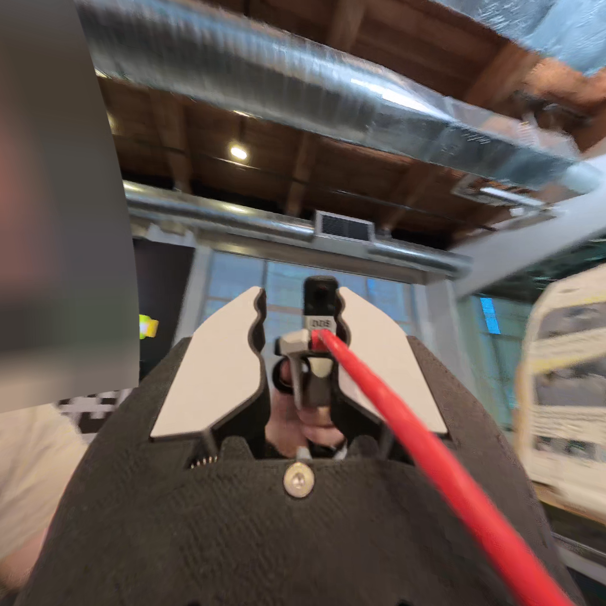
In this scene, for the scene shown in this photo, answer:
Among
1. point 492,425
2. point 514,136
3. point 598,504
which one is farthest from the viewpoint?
point 514,136

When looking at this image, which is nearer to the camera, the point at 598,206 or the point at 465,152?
the point at 465,152

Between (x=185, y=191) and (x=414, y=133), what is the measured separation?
7.944ft

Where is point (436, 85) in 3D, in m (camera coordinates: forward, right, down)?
(2.116, 1.115, -1.814)

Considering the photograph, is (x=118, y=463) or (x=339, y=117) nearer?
(x=118, y=463)

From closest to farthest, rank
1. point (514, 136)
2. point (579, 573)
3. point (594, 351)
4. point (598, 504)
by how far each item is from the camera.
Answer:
point (598, 504) → point (594, 351) → point (579, 573) → point (514, 136)

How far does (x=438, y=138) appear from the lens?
181.3 centimetres

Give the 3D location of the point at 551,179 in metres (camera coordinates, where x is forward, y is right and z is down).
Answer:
(2.102, 2.055, -1.024)

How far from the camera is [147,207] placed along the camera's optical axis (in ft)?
8.347

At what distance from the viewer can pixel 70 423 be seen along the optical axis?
31.2 cm

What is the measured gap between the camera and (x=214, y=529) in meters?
0.044

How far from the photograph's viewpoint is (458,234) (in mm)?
3609

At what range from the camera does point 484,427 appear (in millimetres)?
63

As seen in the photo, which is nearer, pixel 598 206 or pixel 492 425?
pixel 492 425

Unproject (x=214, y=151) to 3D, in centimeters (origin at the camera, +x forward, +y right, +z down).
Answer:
(275.9, -95.7, -163.9)

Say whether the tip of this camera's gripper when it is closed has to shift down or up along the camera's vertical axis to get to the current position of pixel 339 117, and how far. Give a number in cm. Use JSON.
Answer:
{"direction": "up", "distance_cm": 121.1}

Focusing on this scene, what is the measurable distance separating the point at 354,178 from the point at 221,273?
1.999 m

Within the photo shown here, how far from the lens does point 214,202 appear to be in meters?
2.641

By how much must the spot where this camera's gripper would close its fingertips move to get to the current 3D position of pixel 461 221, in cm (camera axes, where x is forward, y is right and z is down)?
(281.2, 184.9, -94.2)

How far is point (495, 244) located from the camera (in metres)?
3.049

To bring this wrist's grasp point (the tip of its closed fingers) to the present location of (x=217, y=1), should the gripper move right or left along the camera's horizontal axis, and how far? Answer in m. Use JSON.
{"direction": "left", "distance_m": 0.561}

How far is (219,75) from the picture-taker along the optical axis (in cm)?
149.5

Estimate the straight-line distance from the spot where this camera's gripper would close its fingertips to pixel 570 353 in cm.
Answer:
51.0

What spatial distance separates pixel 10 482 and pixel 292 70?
198.8cm

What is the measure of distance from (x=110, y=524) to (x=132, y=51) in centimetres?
215.4

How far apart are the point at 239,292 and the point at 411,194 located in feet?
7.550

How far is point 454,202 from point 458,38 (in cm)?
176.5
